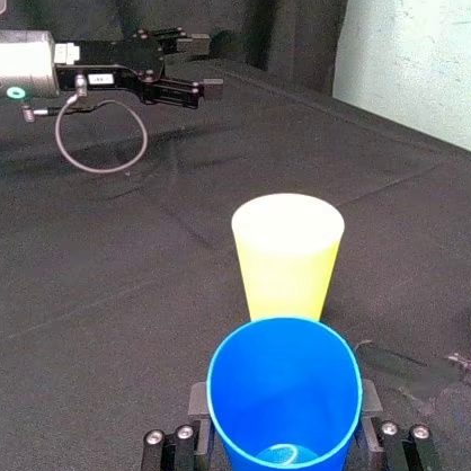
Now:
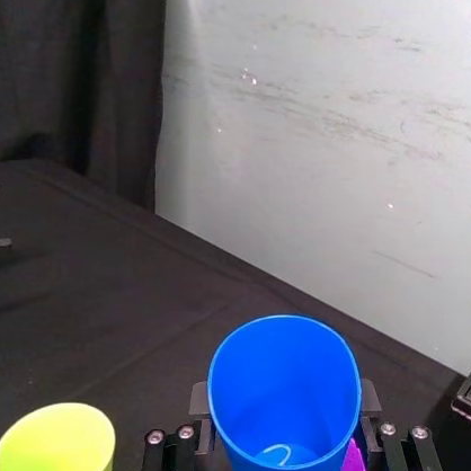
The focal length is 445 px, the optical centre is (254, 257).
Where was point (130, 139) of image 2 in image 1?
[309, 36]
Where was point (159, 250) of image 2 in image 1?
[346, 127]
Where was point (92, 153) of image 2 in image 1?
[271, 55]
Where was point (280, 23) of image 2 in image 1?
out of view
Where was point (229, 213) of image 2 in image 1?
[408, 116]
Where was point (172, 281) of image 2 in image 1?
[362, 150]
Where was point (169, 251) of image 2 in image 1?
[356, 128]
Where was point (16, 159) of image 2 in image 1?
[203, 59]
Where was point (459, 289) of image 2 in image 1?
out of view
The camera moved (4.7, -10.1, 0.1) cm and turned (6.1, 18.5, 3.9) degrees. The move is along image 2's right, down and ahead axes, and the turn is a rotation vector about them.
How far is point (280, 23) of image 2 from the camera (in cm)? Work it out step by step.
Same point in image 1: out of view, so can't triangulate
Depth by eye ≈ 74.4 cm
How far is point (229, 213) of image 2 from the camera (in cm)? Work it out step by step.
Same point in image 1: (408, 116)
Lens distortion: small
Corrected for the turn = (408, 116) rotated by (-6.1, -18.5, -3.9) degrees = (249, 168)
Shift in y = 168 - 213 = -45 px
Pixels from centre = 168 - 257 = -89 px
Depth = (focal length * move down - pixels from centre * move ahead) / shift = (445 * (-10.1) - (-89) * 0.1) / (-45) = (-4494.5 - (-8.9)) / (-45) = -4485.6 / (-45) = 99.7 cm
